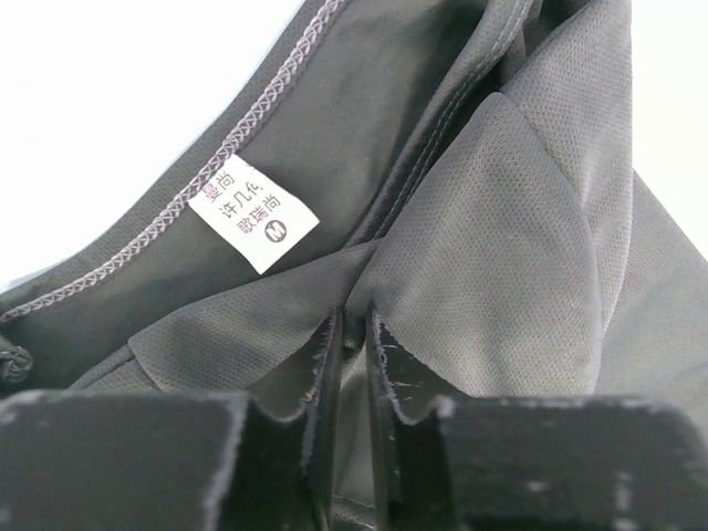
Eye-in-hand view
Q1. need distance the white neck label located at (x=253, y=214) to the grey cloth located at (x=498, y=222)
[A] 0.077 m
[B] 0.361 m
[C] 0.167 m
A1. A

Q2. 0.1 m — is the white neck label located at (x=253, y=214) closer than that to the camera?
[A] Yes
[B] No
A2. B

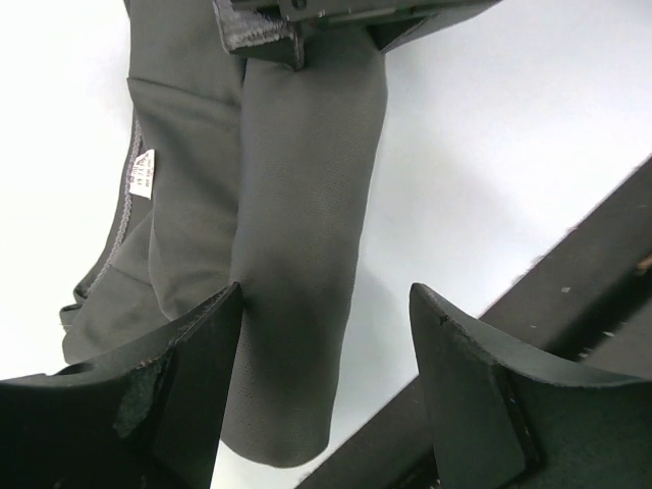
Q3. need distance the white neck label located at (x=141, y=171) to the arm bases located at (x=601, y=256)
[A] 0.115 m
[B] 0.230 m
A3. B

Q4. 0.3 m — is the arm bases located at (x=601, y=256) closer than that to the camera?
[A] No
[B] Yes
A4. B

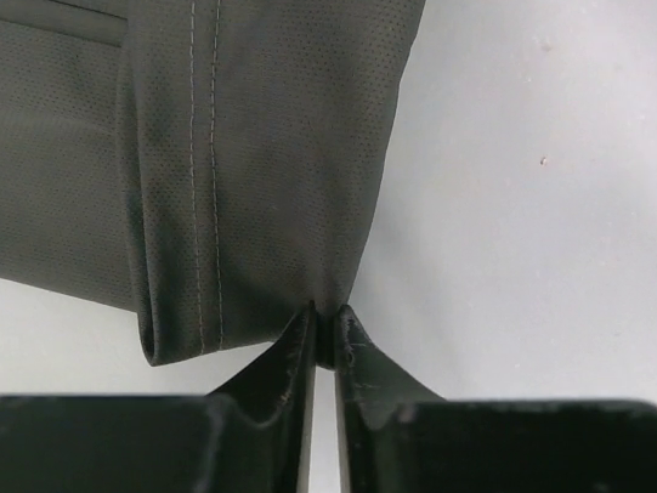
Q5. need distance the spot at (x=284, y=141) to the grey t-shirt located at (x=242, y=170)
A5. 0.015 m

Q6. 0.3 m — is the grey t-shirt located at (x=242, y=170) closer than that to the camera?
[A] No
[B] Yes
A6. B

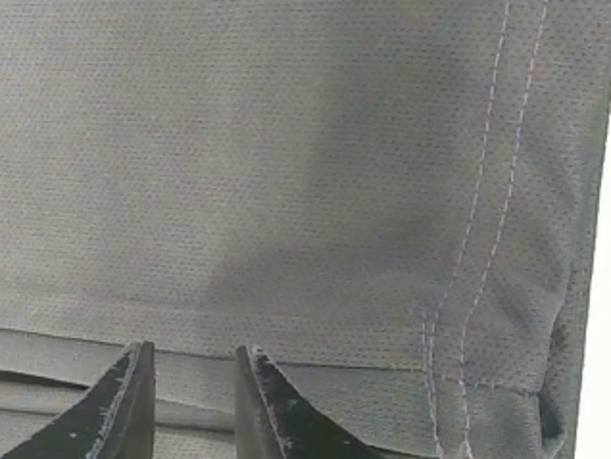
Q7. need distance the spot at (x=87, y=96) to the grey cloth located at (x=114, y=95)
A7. 0.007 m

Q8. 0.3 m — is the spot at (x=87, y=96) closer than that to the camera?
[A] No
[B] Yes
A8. B

